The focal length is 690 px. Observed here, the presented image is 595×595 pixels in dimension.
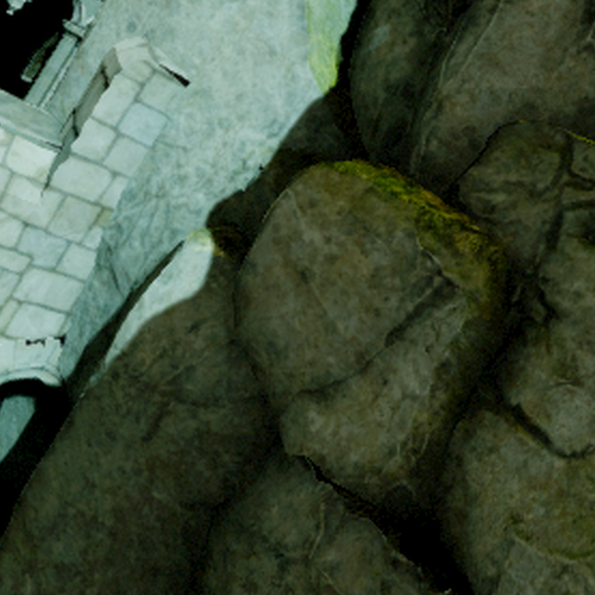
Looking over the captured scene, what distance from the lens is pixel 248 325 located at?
17.9 feet

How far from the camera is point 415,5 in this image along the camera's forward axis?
5.90 meters

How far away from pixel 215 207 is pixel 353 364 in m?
1.88

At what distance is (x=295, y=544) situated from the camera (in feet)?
15.9

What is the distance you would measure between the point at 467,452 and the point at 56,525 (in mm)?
3437

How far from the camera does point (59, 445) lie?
6.13 m

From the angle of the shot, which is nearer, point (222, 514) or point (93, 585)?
point (222, 514)

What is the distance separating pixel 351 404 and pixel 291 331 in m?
0.69

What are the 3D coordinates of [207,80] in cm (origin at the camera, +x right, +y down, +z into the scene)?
(-79, -193, 602)

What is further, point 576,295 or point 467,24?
point 467,24

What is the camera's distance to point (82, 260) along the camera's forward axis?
6423mm

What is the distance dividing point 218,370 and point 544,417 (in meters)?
2.42

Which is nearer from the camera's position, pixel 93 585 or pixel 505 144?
pixel 505 144

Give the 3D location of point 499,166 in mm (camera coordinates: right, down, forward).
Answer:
(1598, -1027, 5193)

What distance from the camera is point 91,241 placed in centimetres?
637

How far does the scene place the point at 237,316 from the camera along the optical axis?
551cm

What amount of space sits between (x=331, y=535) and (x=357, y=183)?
2384 mm

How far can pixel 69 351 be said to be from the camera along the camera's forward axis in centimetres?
668

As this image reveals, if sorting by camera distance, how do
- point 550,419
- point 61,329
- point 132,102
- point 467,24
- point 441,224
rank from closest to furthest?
point 550,419 < point 441,224 < point 467,24 < point 132,102 < point 61,329

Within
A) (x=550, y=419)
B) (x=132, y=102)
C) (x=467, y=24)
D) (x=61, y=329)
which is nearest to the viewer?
(x=550, y=419)

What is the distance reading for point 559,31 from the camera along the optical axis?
16.8ft

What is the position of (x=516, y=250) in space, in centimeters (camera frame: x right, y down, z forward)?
(163, -35, 497)

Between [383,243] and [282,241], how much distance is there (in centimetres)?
77
